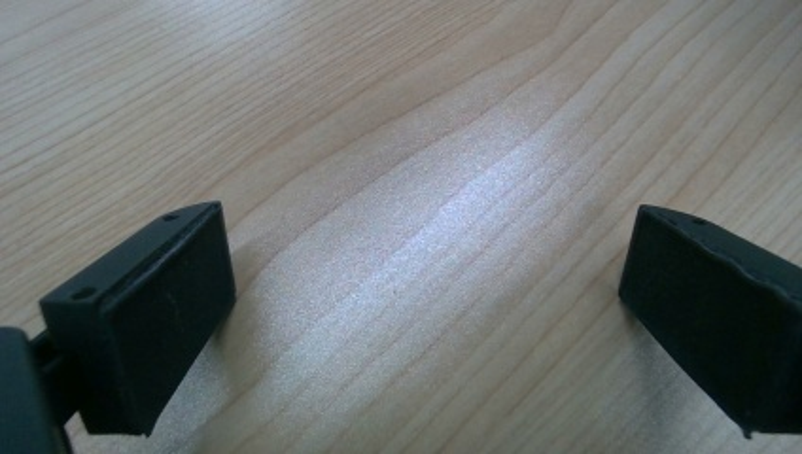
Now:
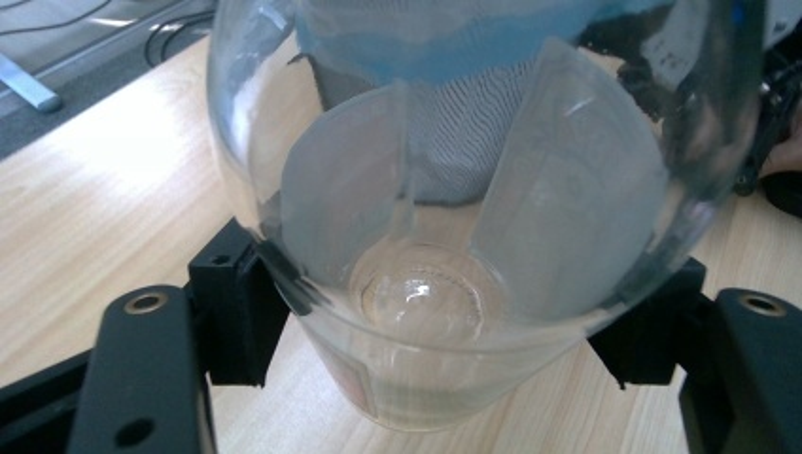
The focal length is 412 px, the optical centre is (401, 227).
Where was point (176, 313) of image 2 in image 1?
on the gripper
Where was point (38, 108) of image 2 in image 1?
out of view
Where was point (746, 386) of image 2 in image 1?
on the gripper
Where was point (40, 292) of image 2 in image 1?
out of view
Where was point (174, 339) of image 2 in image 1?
on the gripper
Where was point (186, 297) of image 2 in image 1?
on the gripper
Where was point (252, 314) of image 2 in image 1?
on the gripper
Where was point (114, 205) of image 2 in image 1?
out of view
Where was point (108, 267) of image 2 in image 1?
out of view
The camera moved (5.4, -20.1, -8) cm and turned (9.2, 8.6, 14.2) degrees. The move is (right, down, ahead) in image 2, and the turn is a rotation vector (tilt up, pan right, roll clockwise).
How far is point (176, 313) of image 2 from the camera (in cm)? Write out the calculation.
Same point in image 1: it moves with the camera, so can't triangulate
Depth by eye ≈ 7.0 cm
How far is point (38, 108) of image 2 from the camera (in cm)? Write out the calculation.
Same point in image 1: out of view, so can't triangulate
Depth by eye ≈ 125.8 cm
